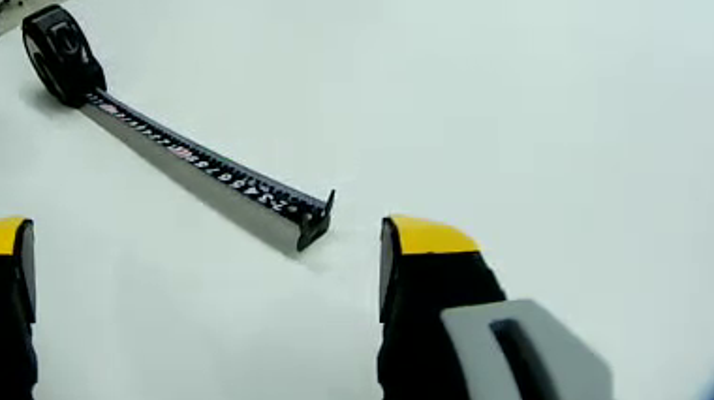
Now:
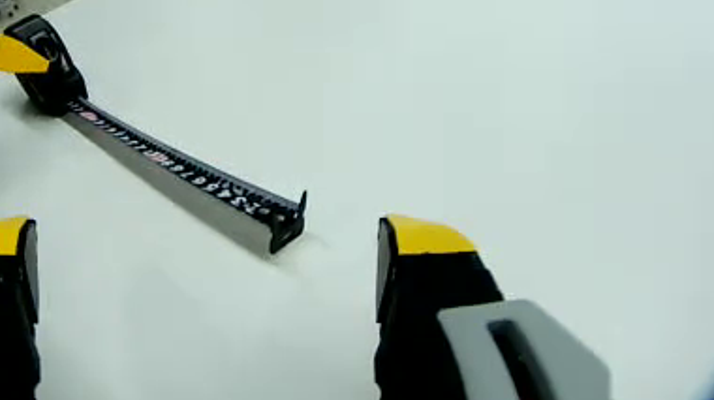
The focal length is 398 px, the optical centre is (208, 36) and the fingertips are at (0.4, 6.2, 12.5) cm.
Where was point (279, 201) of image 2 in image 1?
[306, 199]
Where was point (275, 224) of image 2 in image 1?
[303, 222]
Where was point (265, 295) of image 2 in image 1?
[287, 293]
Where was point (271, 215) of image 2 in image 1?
[299, 212]
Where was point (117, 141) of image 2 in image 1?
[139, 135]
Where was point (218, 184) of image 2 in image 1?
[245, 181]
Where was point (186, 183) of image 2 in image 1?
[212, 179]
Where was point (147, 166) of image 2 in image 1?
[171, 160]
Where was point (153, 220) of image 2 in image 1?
[176, 216]
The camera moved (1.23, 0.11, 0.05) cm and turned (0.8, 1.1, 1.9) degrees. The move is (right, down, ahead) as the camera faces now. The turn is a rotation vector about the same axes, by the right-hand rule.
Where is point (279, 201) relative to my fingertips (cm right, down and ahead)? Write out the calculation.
Same point in image 1: (306, 199)
Lens distortion: too large to triangulate
Depth ≈ 17.5 cm
Right of the camera ≈ 3.3 cm
Down from the camera ≈ 7.8 cm
From the fingertips = (right, down, depth) - fingertips = (3.3, 7.8, 17.5) - (0.4, 6.2, 12.5) = (2.9, 1.6, 5.0) cm
Between the fingers? no
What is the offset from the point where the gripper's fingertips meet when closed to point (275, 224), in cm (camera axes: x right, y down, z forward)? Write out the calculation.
Same point in image 1: (303, 222)
Lens distortion: too large to triangulate
Depth ≈ 15.9 cm
Right of the camera ≈ 2.9 cm
Down from the camera ≈ 8.2 cm
From the fingertips = (right, down, depth) - fingertips = (2.9, 8.2, 15.9) - (0.4, 6.2, 12.5) = (2.5, 2.0, 3.4) cm
Between the fingers? no
